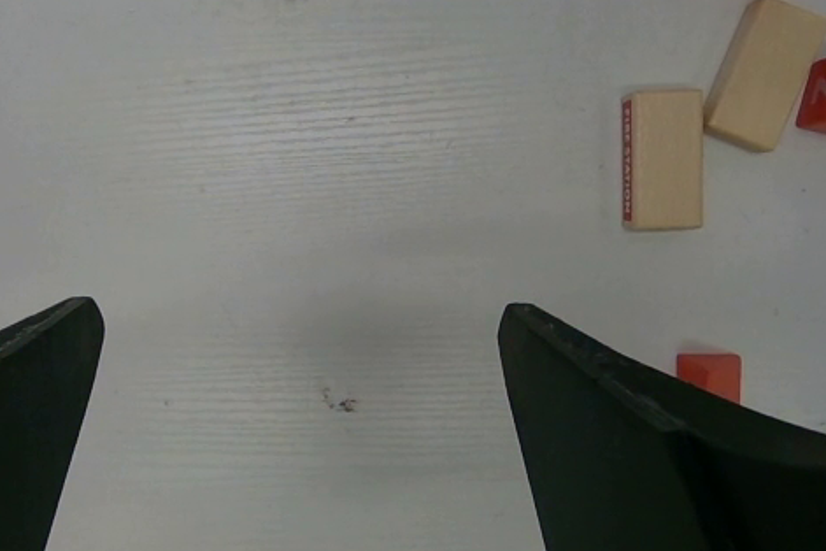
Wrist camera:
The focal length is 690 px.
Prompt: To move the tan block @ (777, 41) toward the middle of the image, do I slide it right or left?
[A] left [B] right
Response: [A]

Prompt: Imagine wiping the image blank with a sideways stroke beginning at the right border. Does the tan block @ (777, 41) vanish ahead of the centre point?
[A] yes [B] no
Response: [A]

